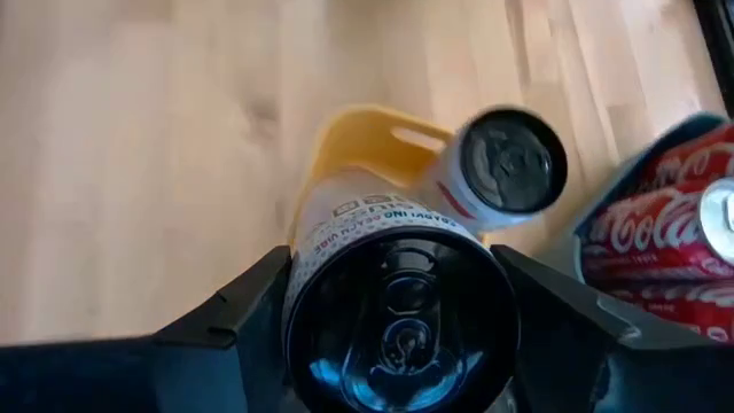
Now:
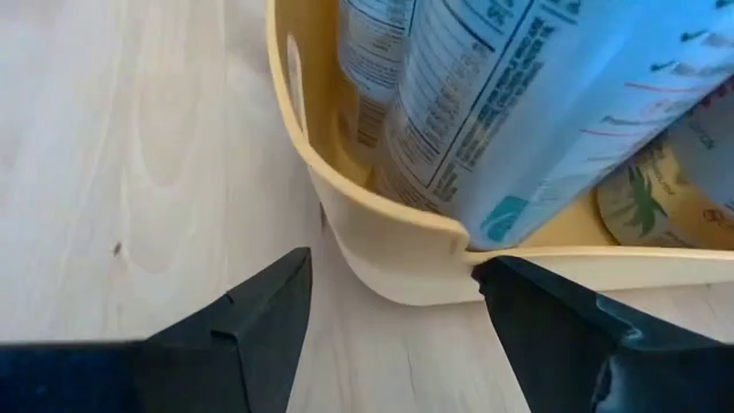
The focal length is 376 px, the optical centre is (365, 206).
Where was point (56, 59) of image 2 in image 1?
[124, 84]
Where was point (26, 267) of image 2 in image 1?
[132, 232]
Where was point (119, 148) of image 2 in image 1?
[172, 159]
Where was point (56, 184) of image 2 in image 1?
[138, 181]
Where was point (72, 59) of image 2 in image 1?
[135, 84]
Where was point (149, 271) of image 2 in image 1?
[196, 241]
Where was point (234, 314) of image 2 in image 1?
on the gripper
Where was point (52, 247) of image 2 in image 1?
[143, 221]
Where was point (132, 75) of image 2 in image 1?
[175, 102]
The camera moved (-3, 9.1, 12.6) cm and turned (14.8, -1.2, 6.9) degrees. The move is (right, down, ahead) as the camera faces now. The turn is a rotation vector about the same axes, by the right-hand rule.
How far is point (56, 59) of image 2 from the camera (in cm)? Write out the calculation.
In image 1: (124, 84)
Lens distortion: small
With the camera's turn undone = (124, 84) rotated by (-14.8, 1.2, -6.9) degrees = (137, 213)
Disparity in y = 213 - 59 = 154 px
Pixels from centre = 213 - 206 = 7 px
Depth = (focal length * move down - pixels from centre * move ahead) / disparity = (376 * 9.1 - 7 * 12.6) / 154 = (3421.6 - 88.2) / 154 = 3333.4 / 154 = 21.6 cm
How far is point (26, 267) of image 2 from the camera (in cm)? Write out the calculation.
In image 1: (132, 232)
Lens distortion: small
With the camera's turn undone = (132, 232) rotated by (-14.8, 1.2, -6.9) degrees = (140, 362)
Disparity in x = 140 - 26 = 114 px
Pixels from centre = 140 - 365 = -225 px
Depth = (focal length * move right - pixels from centre * move ahead) / disparity = (376 * (-3) - (-225) * 12.6) / 114 = (-1128 - (-2835)) / 114 = 1707 / 114 = 15.0 cm
